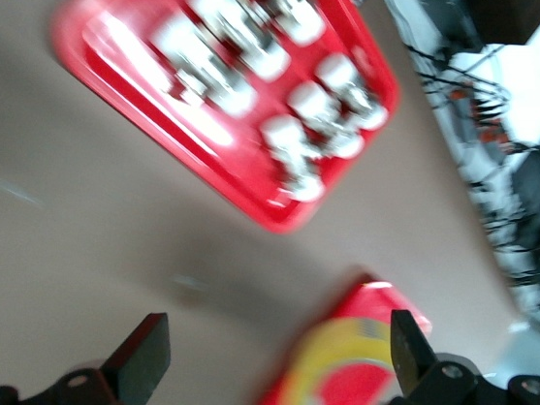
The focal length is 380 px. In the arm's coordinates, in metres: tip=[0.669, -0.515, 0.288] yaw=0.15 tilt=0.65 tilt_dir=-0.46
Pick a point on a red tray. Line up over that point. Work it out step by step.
Red tray: pixel (103, 29)
Going straight down, the gripper lands at: (144, 138)
Gap right in the picture: about -0.016 m
Gap up in the picture: about 0.107 m
Picture right, in the arm's axes = (cos(yaw), sin(yaw)) = (cos(0.15), sin(0.15)) = (0.989, 0.149)
Picture up, in the arm's axes = (-sin(yaw), cos(yaw)) = (-0.149, 0.989)
Move = gap right * picture right + gap up * picture up = -0.016 * (0.989, 0.149) + 0.107 * (-0.149, 0.989) = (-0.032, 0.103) m
Goal = tip + move = (0.669, -0.515) + (-0.032, 0.103) = (0.637, -0.412) m
Distance to move = sqrt((-0.032)^2 + 0.103^2) = 0.108 m
Already lined up (within 0.02 m)? 0.108 >= 0.02, so no
